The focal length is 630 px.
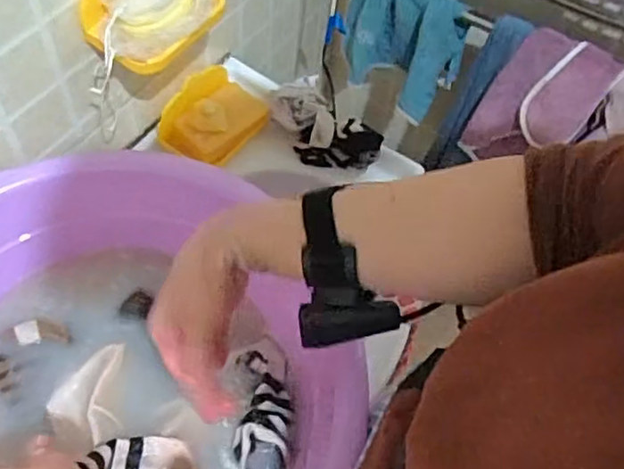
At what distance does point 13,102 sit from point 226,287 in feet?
1.001

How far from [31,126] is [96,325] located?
0.210 meters

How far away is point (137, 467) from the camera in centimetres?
54.2

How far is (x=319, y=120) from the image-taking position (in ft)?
2.509

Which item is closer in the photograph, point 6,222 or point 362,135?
point 6,222

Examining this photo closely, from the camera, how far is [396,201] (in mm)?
409

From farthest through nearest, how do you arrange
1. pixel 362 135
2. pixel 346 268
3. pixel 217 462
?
1. pixel 362 135
2. pixel 217 462
3. pixel 346 268

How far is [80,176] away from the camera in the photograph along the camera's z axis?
57.9 cm

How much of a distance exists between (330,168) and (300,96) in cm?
9.9

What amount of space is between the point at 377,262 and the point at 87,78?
15.53 inches

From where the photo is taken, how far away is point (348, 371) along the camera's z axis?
58.4 centimetres

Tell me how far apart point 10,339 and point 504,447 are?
47.7 centimetres

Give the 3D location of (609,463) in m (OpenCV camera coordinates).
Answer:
(0.106, 0.081, 0.251)

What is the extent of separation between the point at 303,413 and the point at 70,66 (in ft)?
1.325

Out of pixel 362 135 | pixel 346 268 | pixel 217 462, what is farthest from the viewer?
pixel 362 135

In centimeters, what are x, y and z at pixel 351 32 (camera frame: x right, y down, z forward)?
(5.7, -29.9, 91.1)

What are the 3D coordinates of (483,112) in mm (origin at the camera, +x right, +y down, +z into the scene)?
(230, -168, 869)

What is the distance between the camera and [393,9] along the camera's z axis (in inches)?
34.40

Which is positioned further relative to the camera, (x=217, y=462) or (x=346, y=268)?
(x=217, y=462)

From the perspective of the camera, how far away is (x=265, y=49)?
0.949 metres

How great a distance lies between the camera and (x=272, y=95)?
2.645 ft

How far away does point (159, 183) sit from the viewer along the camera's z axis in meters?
0.590
